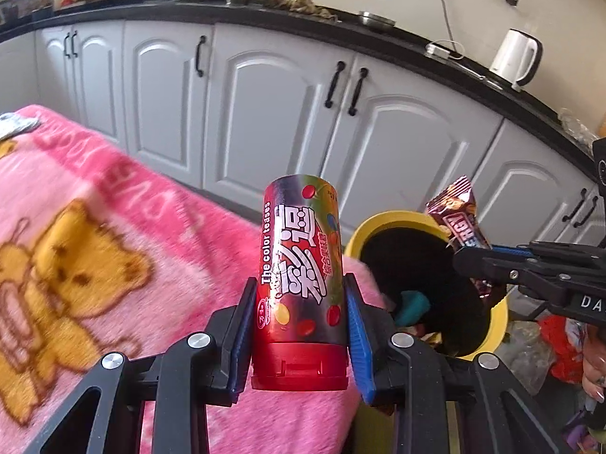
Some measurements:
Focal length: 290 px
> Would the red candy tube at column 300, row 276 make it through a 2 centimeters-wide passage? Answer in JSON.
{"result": false}
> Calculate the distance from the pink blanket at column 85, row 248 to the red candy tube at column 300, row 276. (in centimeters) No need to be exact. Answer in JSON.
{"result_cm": 24}
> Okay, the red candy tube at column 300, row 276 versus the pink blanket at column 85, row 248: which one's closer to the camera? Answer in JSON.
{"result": "red candy tube"}
